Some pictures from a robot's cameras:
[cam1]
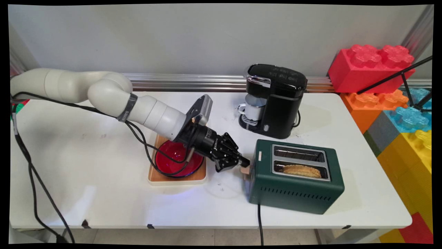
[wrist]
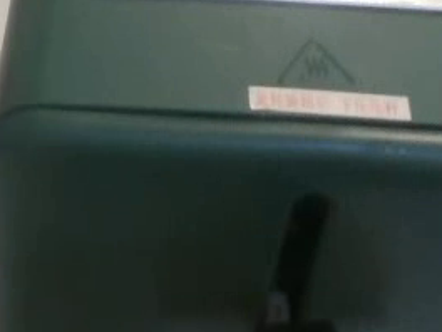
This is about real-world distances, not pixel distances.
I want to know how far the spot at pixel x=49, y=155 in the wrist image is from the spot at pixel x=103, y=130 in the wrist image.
Roughly 11 mm

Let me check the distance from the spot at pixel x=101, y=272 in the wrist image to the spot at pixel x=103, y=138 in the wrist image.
Roughly 36 mm

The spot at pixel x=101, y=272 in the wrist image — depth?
Roughly 208 mm

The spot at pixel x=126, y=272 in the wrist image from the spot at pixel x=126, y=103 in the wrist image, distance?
Roughly 40 mm

